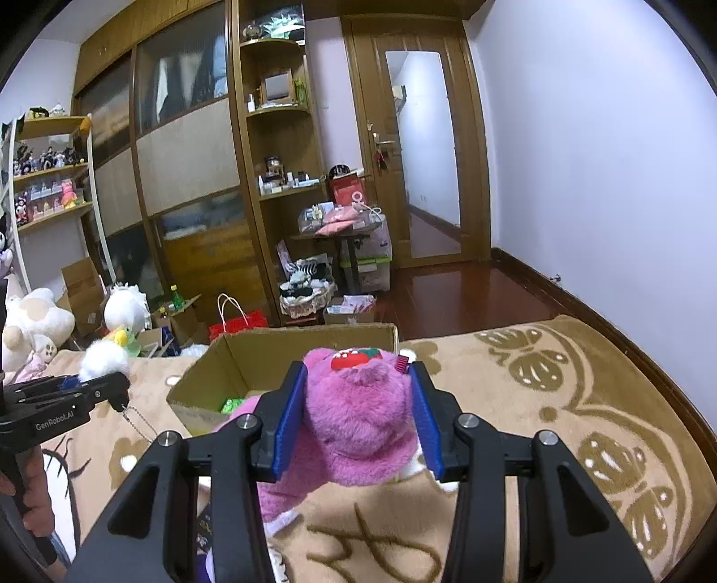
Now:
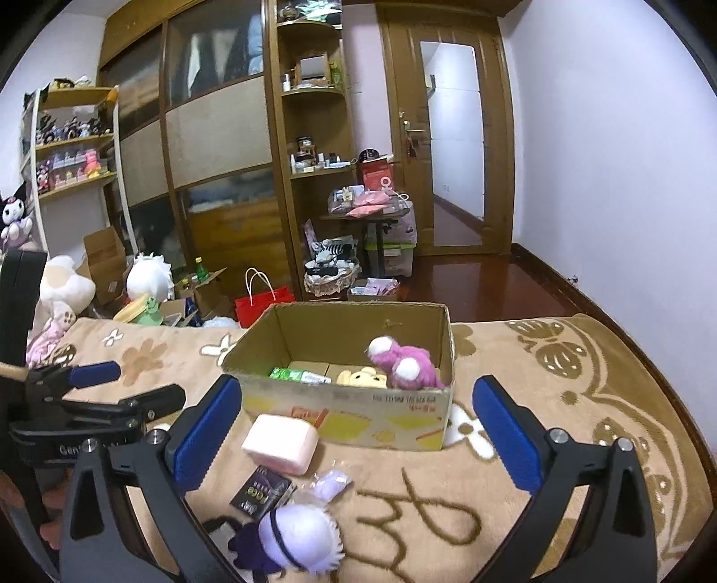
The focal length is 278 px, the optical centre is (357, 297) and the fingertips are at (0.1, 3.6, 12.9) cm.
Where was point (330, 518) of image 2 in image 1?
[275, 553]
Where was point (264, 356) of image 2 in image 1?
[216, 387]
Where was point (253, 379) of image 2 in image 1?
[194, 411]
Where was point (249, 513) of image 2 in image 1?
[200, 545]
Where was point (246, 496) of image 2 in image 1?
[198, 529]
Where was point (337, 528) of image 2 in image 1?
[283, 565]
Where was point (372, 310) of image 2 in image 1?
[317, 335]
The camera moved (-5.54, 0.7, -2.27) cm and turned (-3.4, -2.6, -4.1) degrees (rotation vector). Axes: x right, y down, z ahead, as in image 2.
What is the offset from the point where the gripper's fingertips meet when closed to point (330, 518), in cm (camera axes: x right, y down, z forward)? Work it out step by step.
Match in image 1: (275, 553)
Lens distortion: too large to triangulate
Depth ≈ 19.4 cm
Right of the camera ≈ -2.4 cm
Down from the camera ≈ 20.2 cm
Offset = (right, down, depth) - fingertips = (-2.4, 20.2, 19.4) - (0.1, 3.6, 12.9) = (-2.5, 16.6, 6.5) cm
Would closing now pinch that exact spot? no
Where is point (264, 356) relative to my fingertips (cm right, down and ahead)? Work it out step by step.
Match in image 1: (216, 387)
Lens distortion: too large to triangulate
Depth ≈ 36.1 cm
Right of the camera ≈ -12.8 cm
Down from the camera ≈ 8.1 cm
Offset = (right, down, depth) - fingertips = (-12.8, 8.1, 36.1) - (0.1, 3.6, 12.9) = (-12.9, 4.5, 23.2) cm
Would closing now pinch that exact spot? no
